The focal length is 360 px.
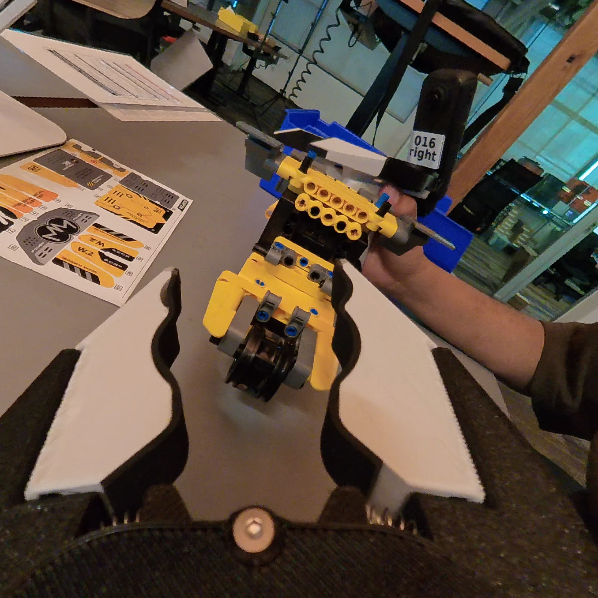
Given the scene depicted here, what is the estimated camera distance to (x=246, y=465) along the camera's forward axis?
185 mm

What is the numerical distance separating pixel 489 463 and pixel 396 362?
1.11 inches

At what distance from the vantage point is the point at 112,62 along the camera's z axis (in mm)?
576

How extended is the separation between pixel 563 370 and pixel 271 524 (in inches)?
18.08

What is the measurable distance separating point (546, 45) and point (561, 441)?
5.239m

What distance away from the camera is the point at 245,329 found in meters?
0.147

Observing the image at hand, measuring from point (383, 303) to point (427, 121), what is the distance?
0.312 meters

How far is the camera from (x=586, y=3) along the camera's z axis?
179.34 inches

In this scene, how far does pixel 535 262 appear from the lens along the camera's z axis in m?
3.845

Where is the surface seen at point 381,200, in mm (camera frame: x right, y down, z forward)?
(45, -57, 214)

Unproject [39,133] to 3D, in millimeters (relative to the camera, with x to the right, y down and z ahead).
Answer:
(-237, -150, 298)

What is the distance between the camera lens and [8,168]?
0.248 metres

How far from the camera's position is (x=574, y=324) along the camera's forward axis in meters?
0.441

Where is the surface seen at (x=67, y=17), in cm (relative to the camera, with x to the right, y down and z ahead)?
(-108.0, -129.7, 154.4)

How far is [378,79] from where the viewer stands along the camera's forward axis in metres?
1.606

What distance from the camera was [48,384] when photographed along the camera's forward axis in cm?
7.4

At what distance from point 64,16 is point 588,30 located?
2849 millimetres

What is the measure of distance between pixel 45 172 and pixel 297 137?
0.210m
